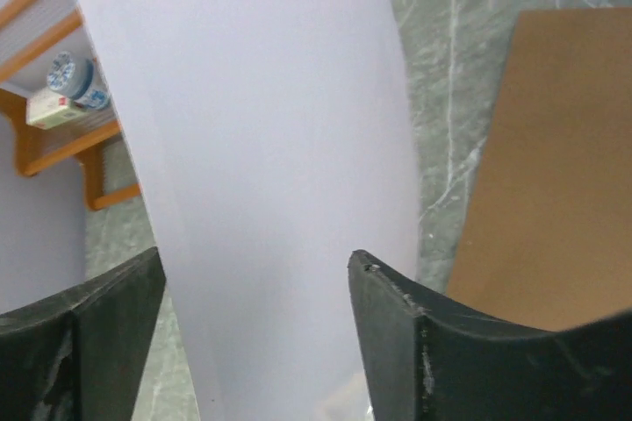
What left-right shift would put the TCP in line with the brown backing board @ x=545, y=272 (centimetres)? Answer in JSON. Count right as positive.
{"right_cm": 30.2}

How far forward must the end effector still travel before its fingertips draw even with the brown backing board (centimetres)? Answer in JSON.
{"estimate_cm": 13.0}

